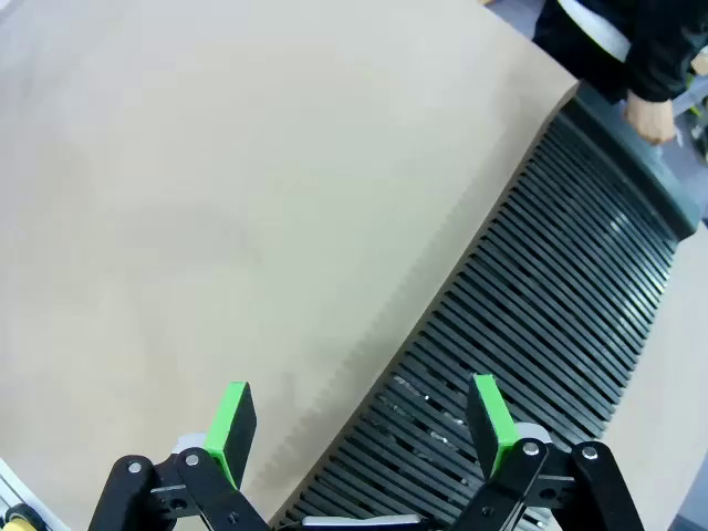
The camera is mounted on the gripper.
Q: Quick one: depth of point 602,151? Roughly is fine.
A: around 29 cm
Q: How far from the camera would you say the rack seen at 553,277 is? Roughly is fine.
A: around 27 cm
Q: How far away from the viewer does point 523,341 sit? Roughly is fine.
A: around 26 cm
Q: What's the distance from my viewpoint to point 22,412? Roughly is fine.
A: around 21 cm
Q: camera to point 413,301 distance pls
Roughly is fine.
A: around 27 cm
Q: For the log: distance between point 22,412 and the rack seen at 553,277? Roughly is fine.
A: around 42 cm
Q: Estimate the camera's range to point 76,134. Roughly is fine.
A: around 25 cm
Q: depth from camera for point 374,205
Roughly is fine.
A: around 28 cm
